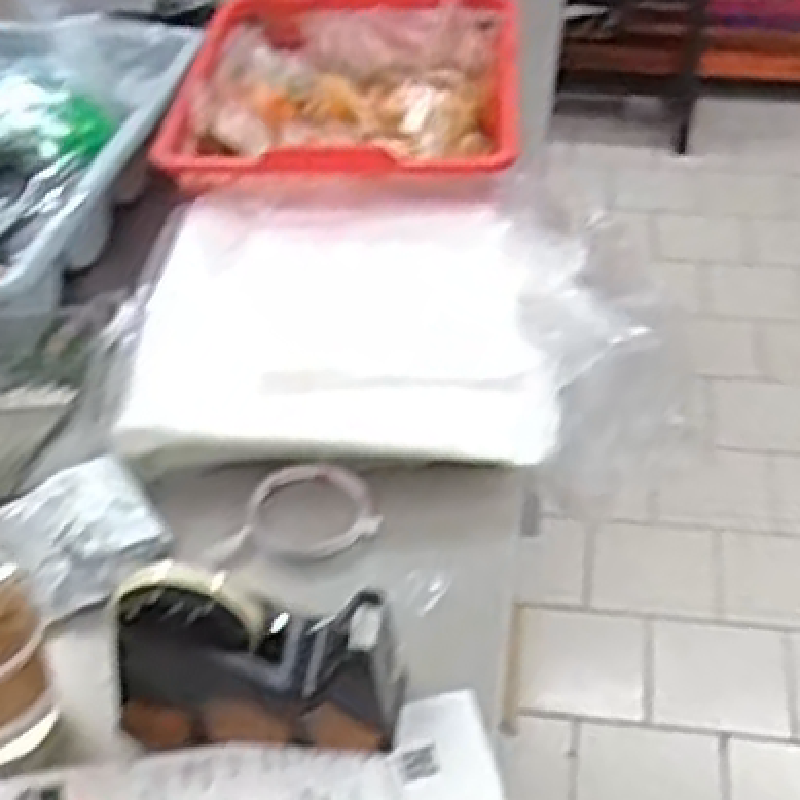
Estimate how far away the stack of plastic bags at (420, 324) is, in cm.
92.4
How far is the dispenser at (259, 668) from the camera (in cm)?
67.8
